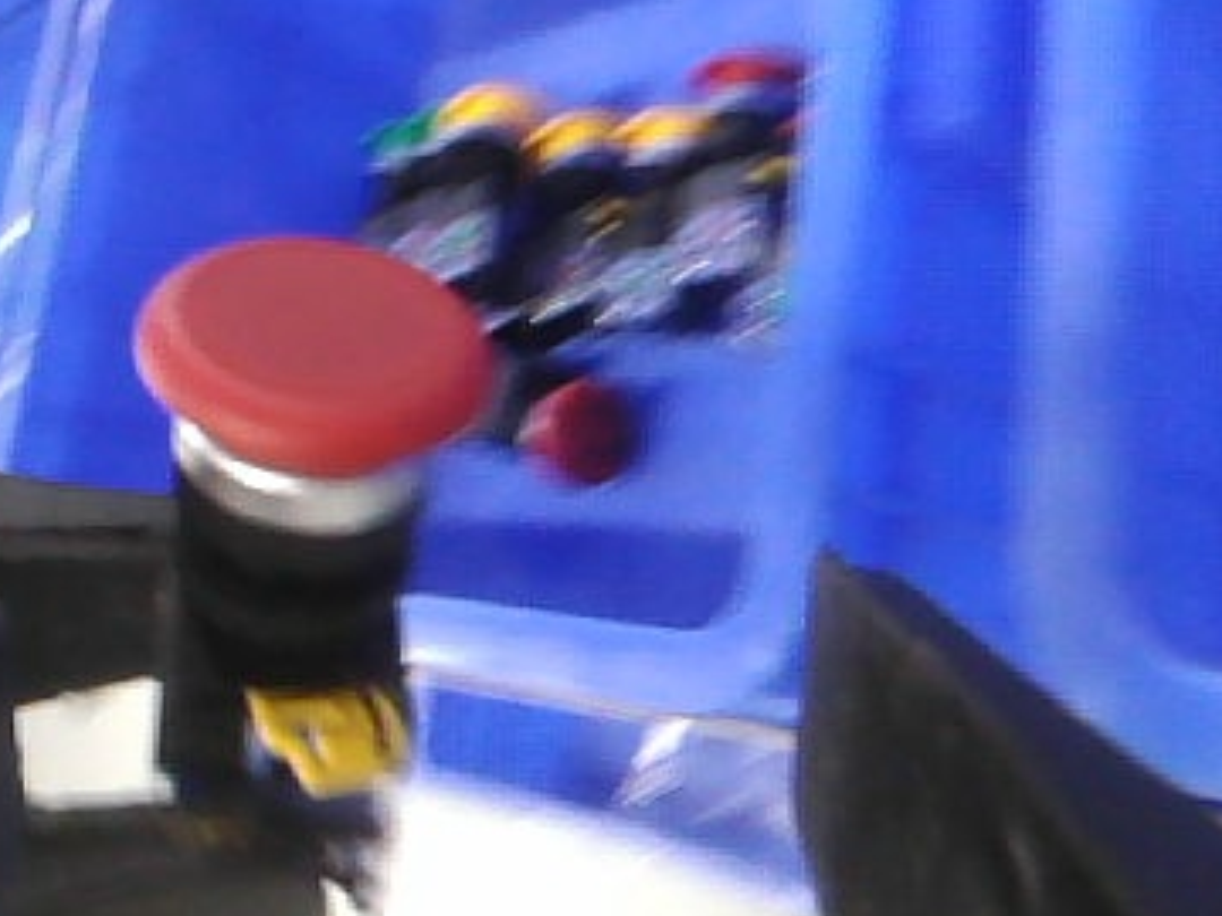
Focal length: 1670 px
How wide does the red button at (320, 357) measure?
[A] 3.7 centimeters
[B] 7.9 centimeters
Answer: [A]
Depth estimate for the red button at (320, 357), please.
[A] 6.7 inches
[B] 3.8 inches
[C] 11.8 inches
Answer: [A]
